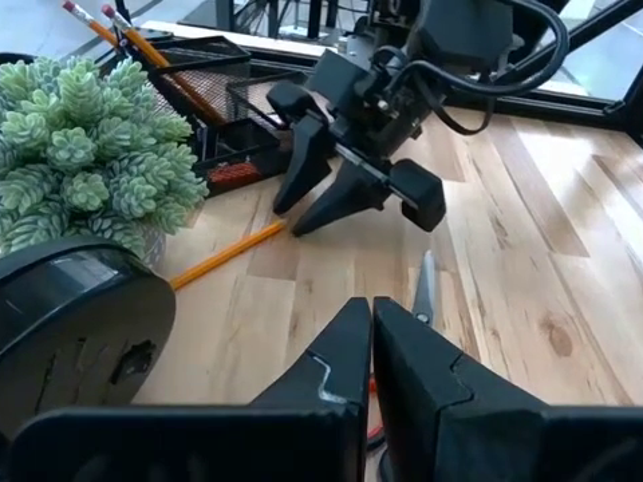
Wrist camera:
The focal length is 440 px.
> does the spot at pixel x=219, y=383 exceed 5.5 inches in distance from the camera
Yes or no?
Yes
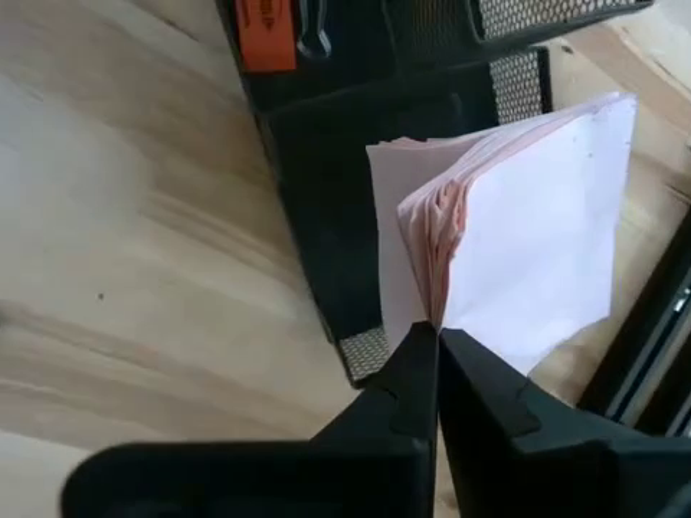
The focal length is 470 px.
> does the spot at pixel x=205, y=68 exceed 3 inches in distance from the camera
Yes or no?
Yes
